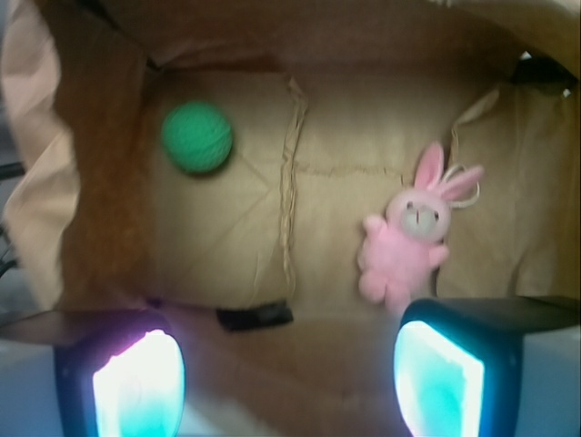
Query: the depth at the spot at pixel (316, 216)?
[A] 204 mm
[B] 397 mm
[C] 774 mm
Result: A
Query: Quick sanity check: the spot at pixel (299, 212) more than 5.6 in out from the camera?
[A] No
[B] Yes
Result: B
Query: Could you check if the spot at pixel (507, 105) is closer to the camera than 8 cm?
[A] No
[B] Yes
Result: A
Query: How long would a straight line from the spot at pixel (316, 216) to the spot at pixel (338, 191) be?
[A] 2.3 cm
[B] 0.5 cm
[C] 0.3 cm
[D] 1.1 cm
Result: A
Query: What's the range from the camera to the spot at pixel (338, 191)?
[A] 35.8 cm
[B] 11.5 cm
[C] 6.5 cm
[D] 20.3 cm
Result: D
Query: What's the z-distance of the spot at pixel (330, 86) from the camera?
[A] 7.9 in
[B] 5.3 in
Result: A
